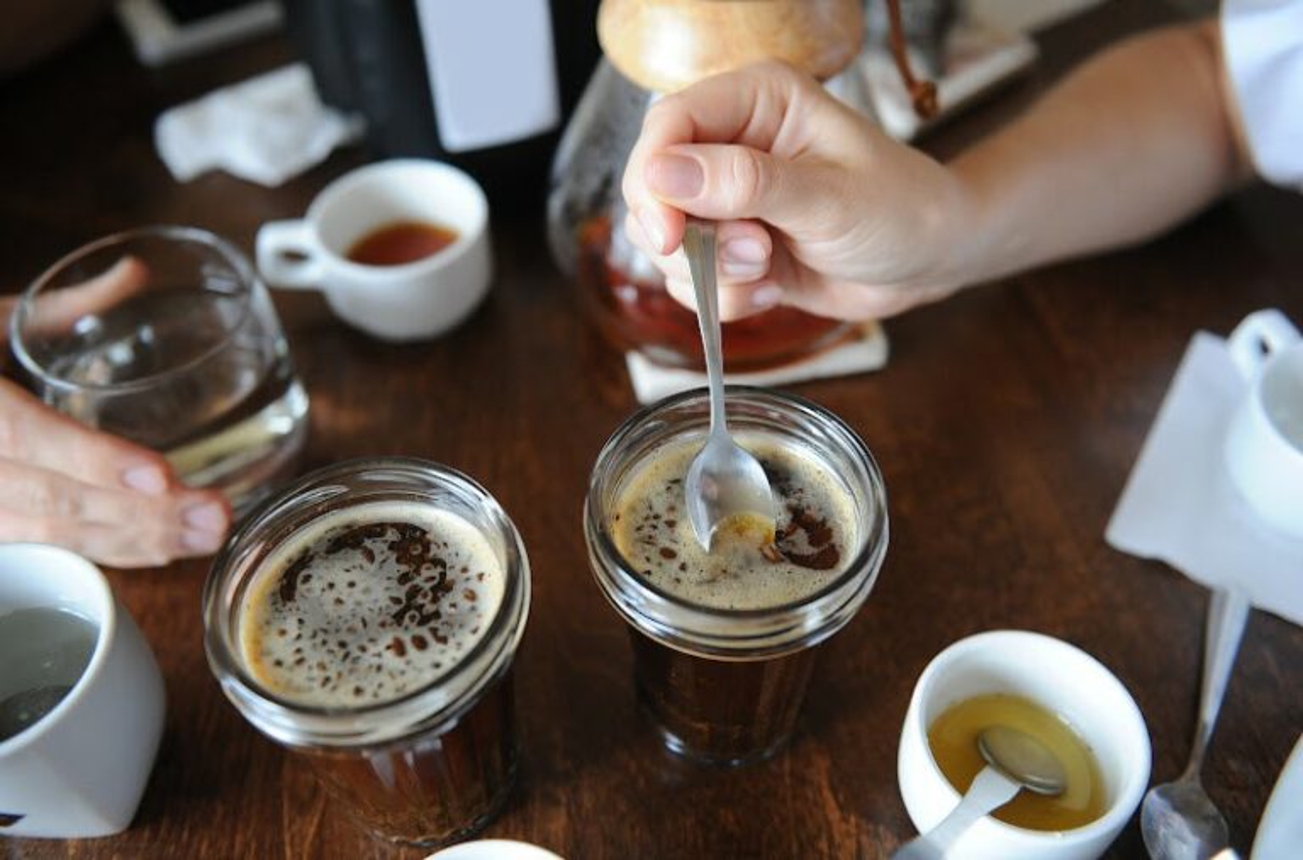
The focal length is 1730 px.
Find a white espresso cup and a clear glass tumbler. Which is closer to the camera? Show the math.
White espresso cup: at (397, 284), depth ≈ 53.0 cm
Clear glass tumbler: at (418, 730), depth ≈ 39.3 cm
Depths: 39.3 < 53.0
Closer: clear glass tumbler
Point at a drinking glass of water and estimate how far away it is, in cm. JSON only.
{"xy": [170, 357], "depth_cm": 53.0}
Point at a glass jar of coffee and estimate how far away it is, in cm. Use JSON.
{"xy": [380, 642], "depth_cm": 41.1}
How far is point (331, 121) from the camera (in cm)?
62.3
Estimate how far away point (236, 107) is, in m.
0.62
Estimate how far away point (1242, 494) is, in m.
0.50
